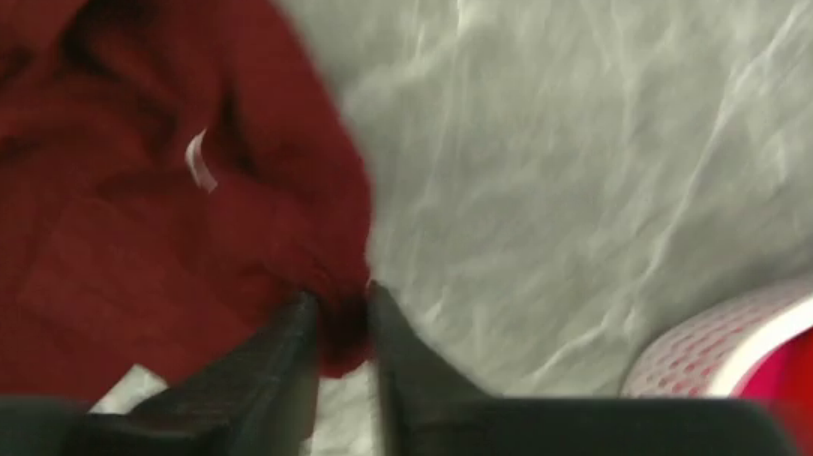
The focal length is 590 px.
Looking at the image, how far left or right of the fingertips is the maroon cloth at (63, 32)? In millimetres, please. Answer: left: 124
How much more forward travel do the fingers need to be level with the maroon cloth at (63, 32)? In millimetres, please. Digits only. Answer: 141
